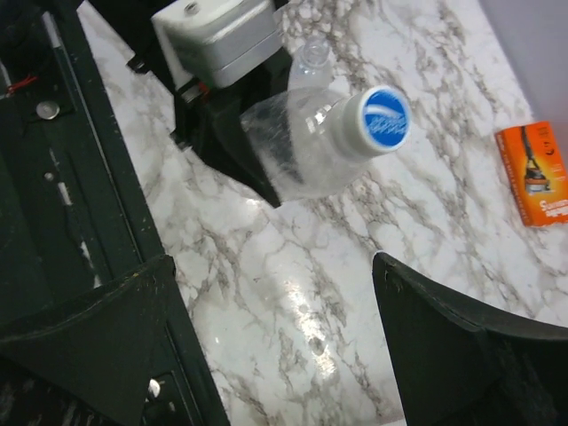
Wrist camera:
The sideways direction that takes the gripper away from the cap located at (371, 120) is left.
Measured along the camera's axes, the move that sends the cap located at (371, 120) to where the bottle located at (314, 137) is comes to 0.9 in to the left, 0.1 in down and 1.0 in forward.
